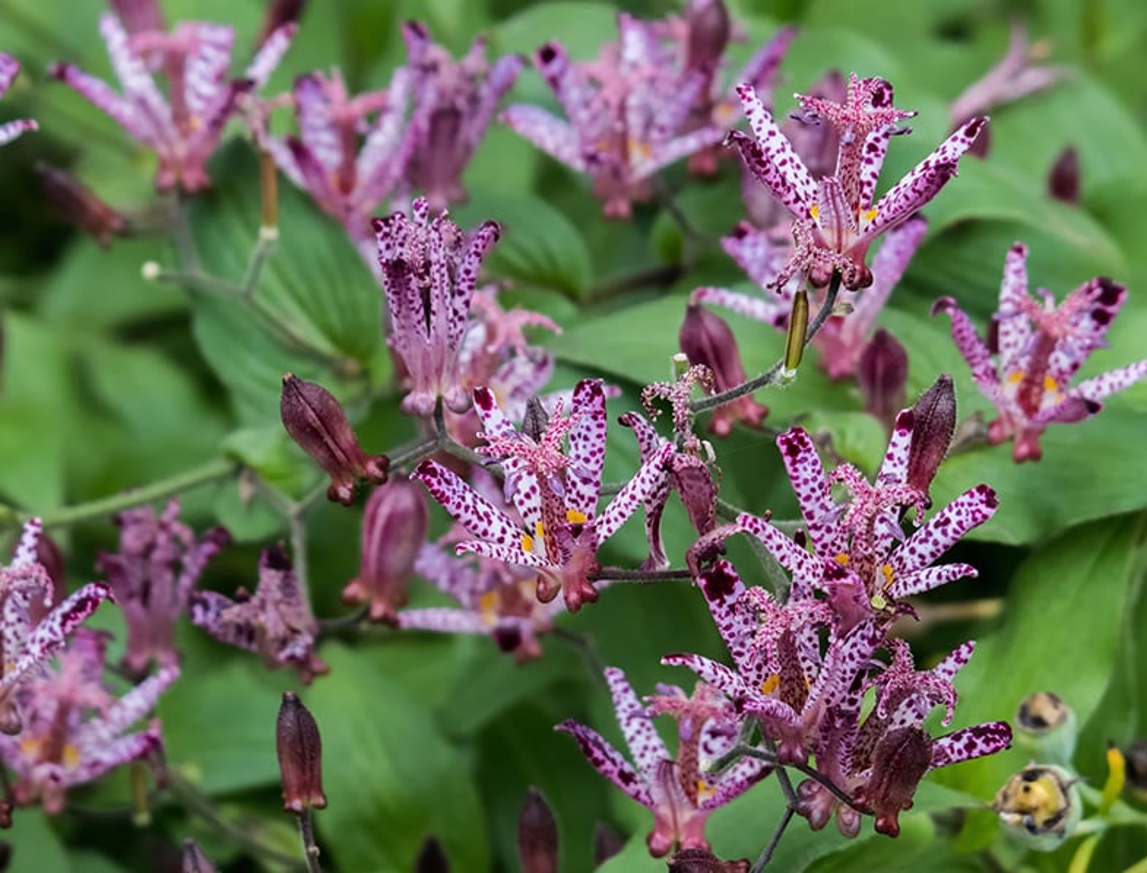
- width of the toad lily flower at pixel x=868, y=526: 2.7cm.
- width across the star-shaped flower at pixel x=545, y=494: 2.6cm.
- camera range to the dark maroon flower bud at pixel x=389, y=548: 31.2cm.
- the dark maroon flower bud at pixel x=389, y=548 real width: 0.7cm.
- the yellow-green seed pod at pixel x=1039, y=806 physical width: 1.0cm.
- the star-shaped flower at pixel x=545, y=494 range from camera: 27.3cm.
